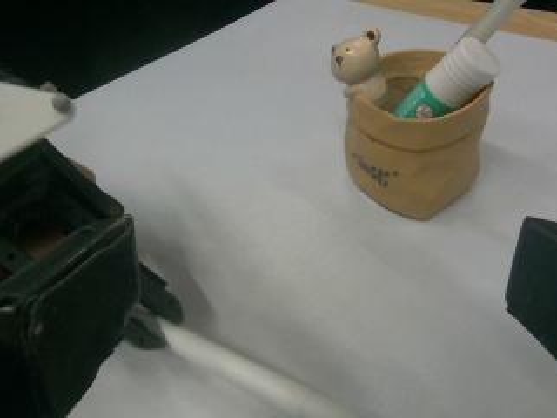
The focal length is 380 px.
> For this image, determine the depth of the small tan ceramic bag-shaped holder at pixel (415, 148). Use a full sentence.
The small tan ceramic bag-shaped holder at pixel (415, 148) appears at a camera distance of 196 millimeters.
> How far does the camera sit from the spot at pixel (329, 87)? Use a full sentence.
The spot at pixel (329, 87) has a depth from the camera of 371 millimeters.
> Do you think the spot at pixel (284, 234) or the spot at pixel (267, 389) is closer to the camera? Use a full sentence.
Of the spot at pixel (284, 234) and the spot at pixel (267, 389), the one in front from the camera's view is the spot at pixel (267, 389).
> depth of the spot at pixel (115, 82)
Tell me briefly.
The depth of the spot at pixel (115, 82) is 503 millimeters.
